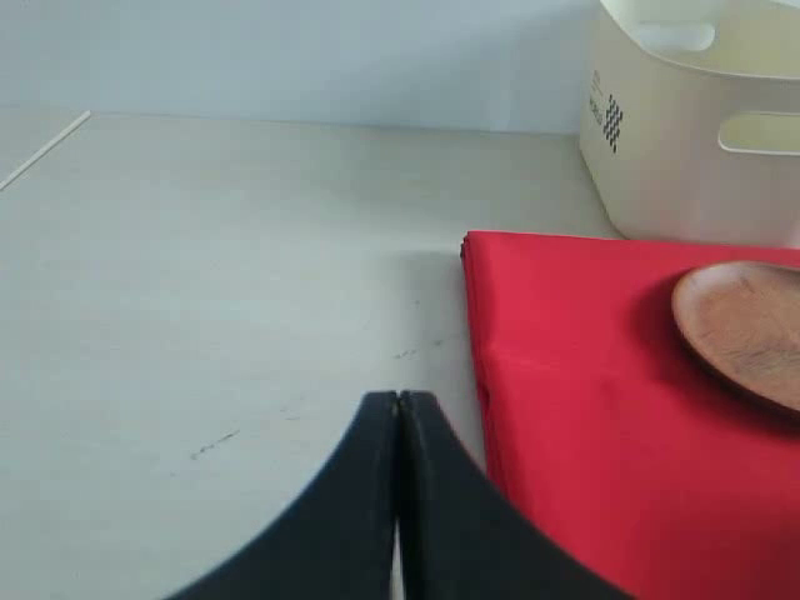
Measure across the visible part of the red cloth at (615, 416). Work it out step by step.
Physical span ≈ 16.0 cm
Opposite edges: (484, 416), (776, 416)
Apparent span = 776 - 484 = 292 px
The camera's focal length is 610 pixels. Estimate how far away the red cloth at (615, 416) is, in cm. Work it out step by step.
Distance from the camera = focal length · physical span / apparent span = 610 · 16.0 / 292 = 33.4 cm
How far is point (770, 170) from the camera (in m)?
0.421
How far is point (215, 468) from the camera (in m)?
0.314
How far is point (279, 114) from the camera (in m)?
0.669
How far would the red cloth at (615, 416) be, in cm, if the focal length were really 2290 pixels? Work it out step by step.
Distance from the camera = focal length · physical span / apparent span = 2290 · 16.0 / 292 = 125.5 cm
